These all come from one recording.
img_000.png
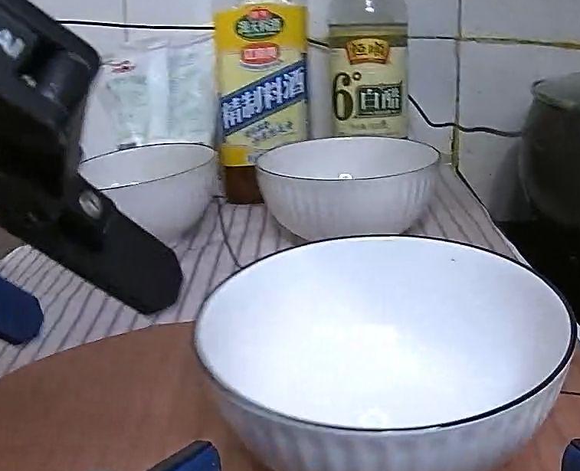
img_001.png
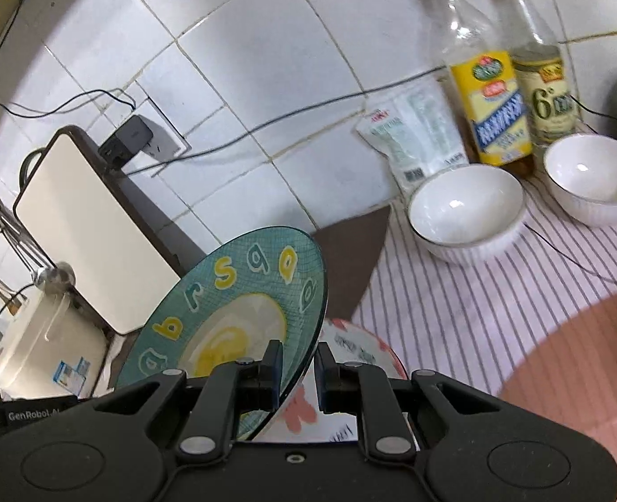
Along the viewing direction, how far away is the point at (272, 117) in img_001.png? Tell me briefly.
That's 38.8 cm.
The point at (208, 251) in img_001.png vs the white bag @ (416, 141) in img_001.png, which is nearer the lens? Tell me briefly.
Should be the white bag @ (416, 141) in img_001.png.
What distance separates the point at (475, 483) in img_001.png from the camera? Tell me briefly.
It's 4.0 cm away.
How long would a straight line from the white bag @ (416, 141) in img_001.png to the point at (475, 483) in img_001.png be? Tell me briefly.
37.4 cm
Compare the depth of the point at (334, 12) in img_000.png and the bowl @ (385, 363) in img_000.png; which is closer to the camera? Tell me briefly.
That's the bowl @ (385, 363) in img_000.png.
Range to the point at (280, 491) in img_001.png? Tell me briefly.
4.4 cm from the camera.
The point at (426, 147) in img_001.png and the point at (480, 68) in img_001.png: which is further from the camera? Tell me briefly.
It's the point at (426, 147) in img_001.png.
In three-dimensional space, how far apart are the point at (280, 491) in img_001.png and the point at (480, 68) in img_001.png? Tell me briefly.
Just about 36.5 cm.
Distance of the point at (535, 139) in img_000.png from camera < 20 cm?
no
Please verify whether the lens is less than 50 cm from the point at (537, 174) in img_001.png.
yes
